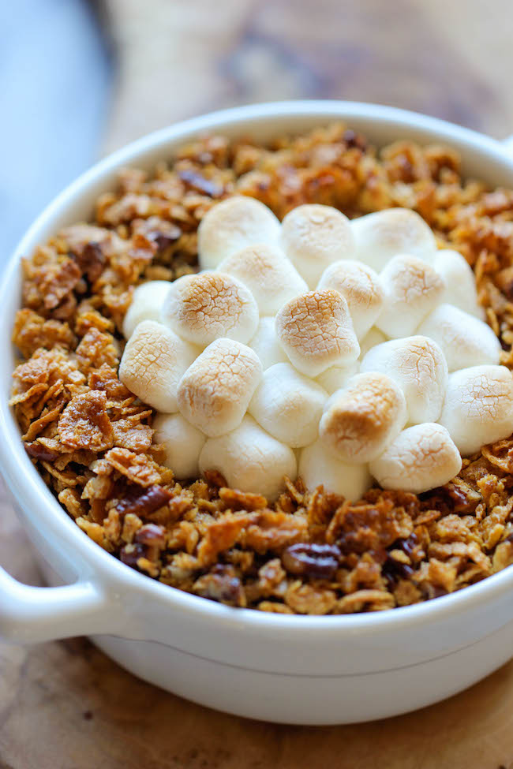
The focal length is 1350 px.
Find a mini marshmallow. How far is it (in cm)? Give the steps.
Location: (219, 386)
Edge pixels: (198, 429), (241, 344)
Size in pixels = √((241 - 198)² + (429 - 344)²) = 95 px
Physical size ≈ 1.6 cm
Distance = focal length · physical size / size in pixels = 1350 · 1.6 / 95 = 22.7 cm
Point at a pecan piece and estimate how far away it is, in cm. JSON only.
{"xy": [312, 560], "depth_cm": 20.9}
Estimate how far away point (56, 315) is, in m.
0.245
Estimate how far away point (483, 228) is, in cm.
25.8
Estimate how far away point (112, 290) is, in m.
0.248
